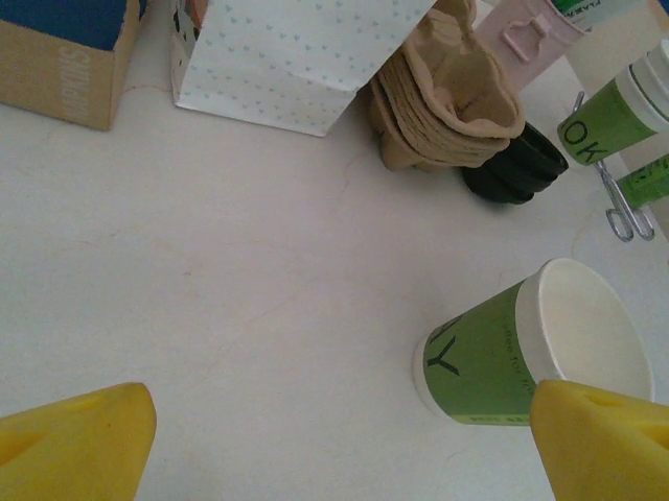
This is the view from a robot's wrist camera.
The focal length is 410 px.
Would the cup sit on the right once the photo is rotated through 180 degrees?
A. no
B. yes

A

Seen from the wrist camera, if the gripper carried a box over to the cup, which way would the gripper move, left or right?
A. right
B. left

A

